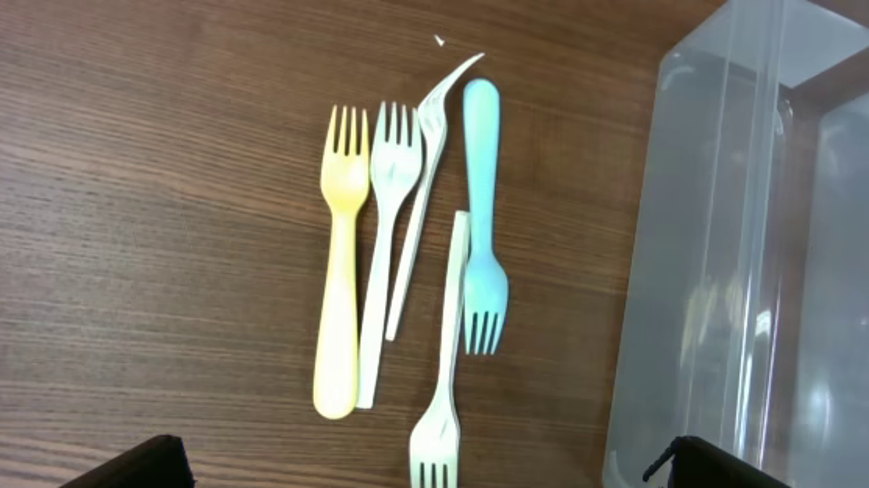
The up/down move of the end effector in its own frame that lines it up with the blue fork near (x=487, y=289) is 5.2 cm down.
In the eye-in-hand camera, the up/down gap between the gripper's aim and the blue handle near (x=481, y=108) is 3.4 cm up.
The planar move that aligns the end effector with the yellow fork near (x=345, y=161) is 4.5 cm left and 1.1 cm up.
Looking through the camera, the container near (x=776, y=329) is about 33.5 cm away.
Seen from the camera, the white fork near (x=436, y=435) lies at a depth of 26.3 cm.
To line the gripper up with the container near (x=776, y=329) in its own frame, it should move 23.1 cm right and 10.4 cm down.
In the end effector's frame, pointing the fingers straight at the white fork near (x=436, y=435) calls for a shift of 0.3 cm right and 11.6 cm down.
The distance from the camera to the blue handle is 29.1 cm.
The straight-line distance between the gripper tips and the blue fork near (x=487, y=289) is 18.3 cm.
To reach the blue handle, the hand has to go right.
